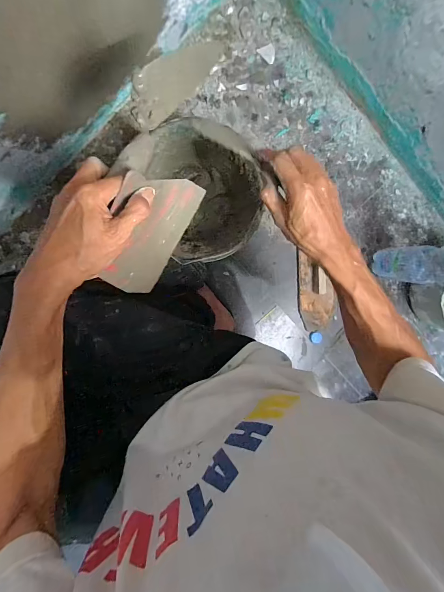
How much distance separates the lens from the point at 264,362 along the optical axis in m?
0.46

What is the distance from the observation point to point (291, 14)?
2.426 ft

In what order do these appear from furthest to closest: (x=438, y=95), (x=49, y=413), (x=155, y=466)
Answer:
(x=438, y=95), (x=155, y=466), (x=49, y=413)

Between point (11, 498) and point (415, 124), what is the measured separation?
96.1 cm

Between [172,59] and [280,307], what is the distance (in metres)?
0.61

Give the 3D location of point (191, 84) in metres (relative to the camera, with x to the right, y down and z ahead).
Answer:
(-0.040, -0.280, 0.402)

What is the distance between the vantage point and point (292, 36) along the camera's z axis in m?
0.74

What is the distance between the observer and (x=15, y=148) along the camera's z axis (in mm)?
557

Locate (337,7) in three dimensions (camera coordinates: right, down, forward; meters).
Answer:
(0.241, -0.605, 0.637)

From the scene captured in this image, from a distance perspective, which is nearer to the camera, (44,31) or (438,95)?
(44,31)

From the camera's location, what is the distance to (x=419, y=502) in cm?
19.3

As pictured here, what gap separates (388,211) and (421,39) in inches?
14.74

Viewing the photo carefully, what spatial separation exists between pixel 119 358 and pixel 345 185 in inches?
28.18

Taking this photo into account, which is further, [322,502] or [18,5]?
[18,5]

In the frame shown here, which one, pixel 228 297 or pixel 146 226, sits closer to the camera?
pixel 146 226

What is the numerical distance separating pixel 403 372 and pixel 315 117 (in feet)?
2.26

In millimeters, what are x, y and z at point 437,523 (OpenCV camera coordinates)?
(129, 136, 182)

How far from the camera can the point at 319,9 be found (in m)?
0.68

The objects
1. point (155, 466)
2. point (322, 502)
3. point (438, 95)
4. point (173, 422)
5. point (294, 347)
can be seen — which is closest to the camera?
point (322, 502)

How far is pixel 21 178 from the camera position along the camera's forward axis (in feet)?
2.12

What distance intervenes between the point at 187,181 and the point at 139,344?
24.3 centimetres

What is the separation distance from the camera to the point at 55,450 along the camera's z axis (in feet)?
1.07

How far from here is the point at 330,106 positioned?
781 millimetres
